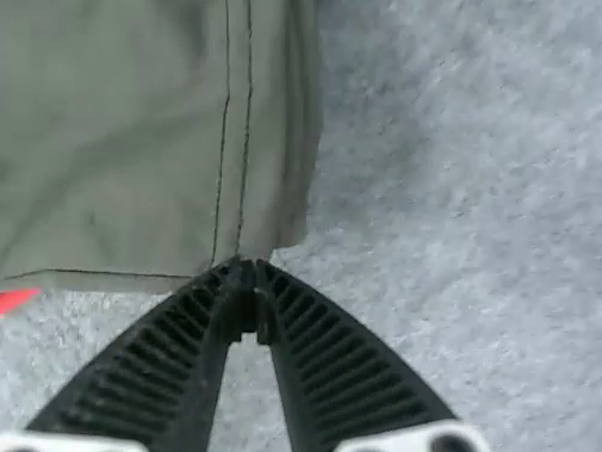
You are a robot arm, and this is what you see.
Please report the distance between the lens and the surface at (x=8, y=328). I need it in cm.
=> 24.3
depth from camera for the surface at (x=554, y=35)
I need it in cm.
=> 21.2
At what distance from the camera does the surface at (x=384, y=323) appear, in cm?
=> 25.3
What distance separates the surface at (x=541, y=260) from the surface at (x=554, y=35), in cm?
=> 9.7
